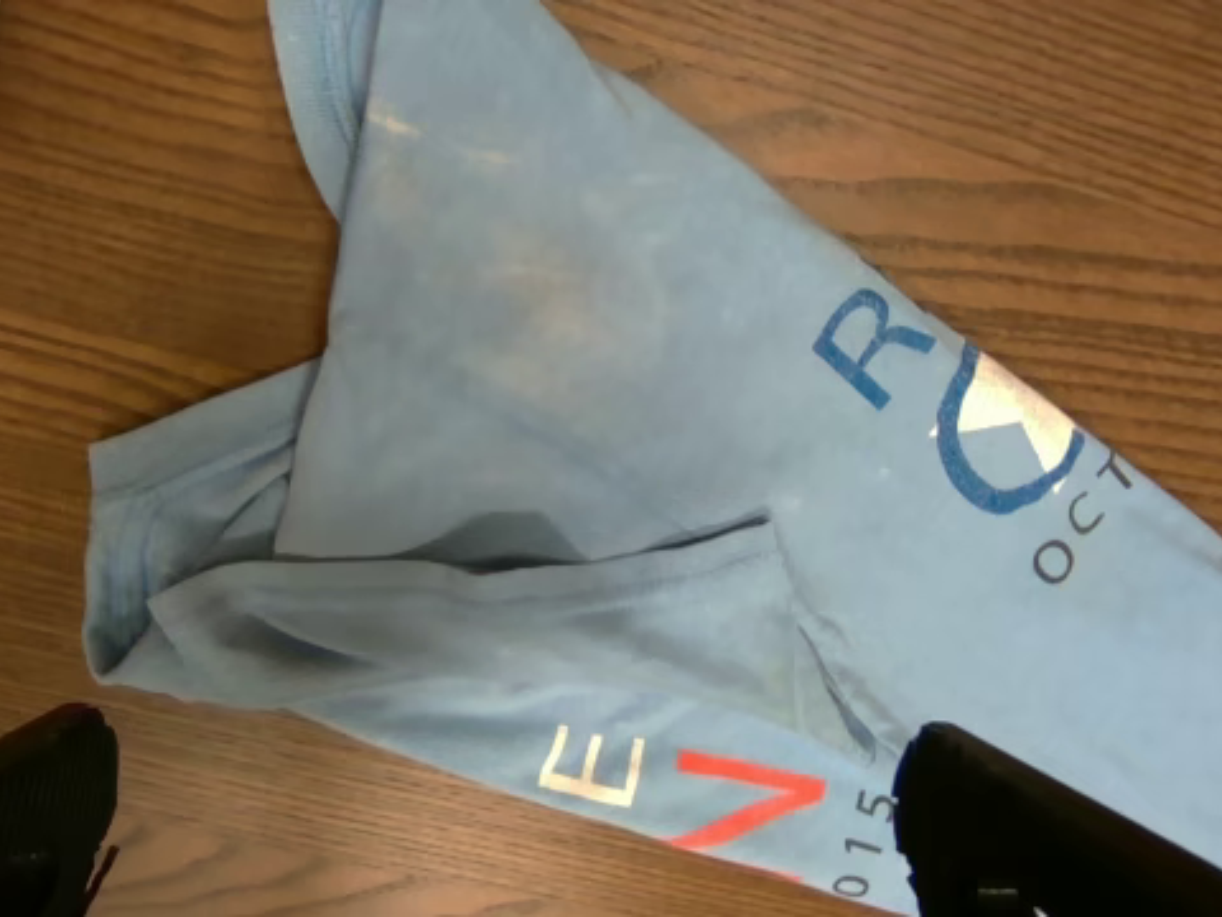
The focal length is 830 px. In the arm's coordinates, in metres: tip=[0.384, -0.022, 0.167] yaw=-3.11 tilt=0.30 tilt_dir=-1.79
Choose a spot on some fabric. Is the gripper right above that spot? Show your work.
Fabric: pixel (642, 416)
Going straight down, the gripper lands at: (468, 476)
Gap right in the picture ~ 0.056 m
Gap up in the picture ~ 0.020 m
Picture right, in the arm's axes = (cos(yaw), sin(yaw)) = (cos(-3.11), sin(-3.11)) = (-1.000, -0.032)
Picture up, in the arm's axes = (-sin(yaw), cos(yaw)) = (0.032, -1.000)
Move = gap right * picture right + gap up * picture up = 0.056 * (-1.000, -0.032) + 0.020 * (0.032, -1.000) = (-0.055, -0.022) m
New position = tip + move = (0.384, -0.022) + (-0.055, -0.022) = (0.329, -0.044) m
Length of the move = sqrt((-0.055)**2 + (-0.022)**2) = 0.059 m
Lined up (within 0.02 m)? 0.059 >= 0.02, so no
